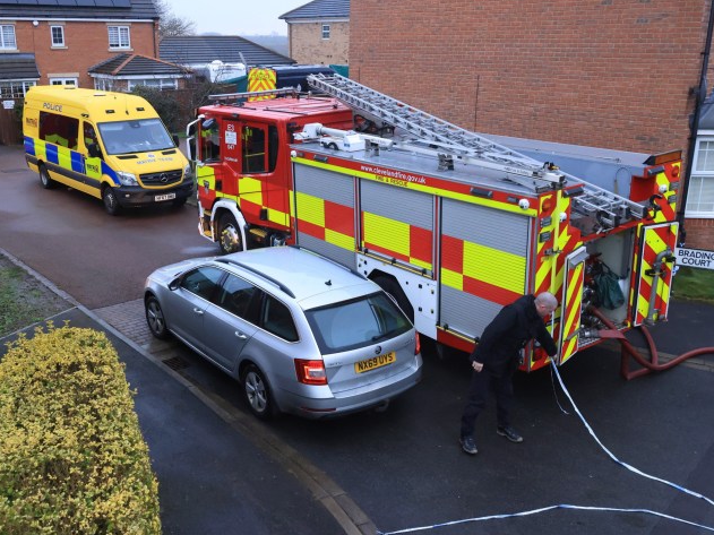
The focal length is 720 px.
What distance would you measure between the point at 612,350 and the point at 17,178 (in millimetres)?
17679

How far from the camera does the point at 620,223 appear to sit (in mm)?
8583

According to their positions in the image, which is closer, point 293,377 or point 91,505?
point 91,505

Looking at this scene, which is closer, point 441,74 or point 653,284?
point 653,284

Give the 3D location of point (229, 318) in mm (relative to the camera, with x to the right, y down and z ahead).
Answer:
(-1475, 585, 8241)

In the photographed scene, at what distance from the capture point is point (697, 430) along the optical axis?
26.9 ft

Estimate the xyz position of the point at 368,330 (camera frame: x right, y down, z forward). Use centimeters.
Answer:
(11, 67, 769)

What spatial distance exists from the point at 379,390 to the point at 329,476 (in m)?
1.06

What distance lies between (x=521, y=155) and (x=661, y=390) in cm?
334

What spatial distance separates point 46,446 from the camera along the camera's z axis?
4.52 meters

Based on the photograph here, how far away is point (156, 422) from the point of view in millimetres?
7749

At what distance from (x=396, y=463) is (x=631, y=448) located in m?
2.51

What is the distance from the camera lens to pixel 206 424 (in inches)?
306

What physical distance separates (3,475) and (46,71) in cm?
3612

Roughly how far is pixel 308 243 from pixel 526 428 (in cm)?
452

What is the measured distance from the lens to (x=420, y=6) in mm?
17008

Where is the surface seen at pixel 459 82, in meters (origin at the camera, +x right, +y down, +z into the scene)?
(2.31, -4.20, 16.53)

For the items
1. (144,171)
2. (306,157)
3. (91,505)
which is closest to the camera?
(91,505)

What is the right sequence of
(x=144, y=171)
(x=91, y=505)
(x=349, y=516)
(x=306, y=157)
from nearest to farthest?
(x=91, y=505) → (x=349, y=516) → (x=306, y=157) → (x=144, y=171)

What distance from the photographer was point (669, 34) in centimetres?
1287

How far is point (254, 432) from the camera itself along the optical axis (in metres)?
7.70

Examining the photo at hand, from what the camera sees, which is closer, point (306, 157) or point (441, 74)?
point (306, 157)

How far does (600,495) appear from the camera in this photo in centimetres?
692
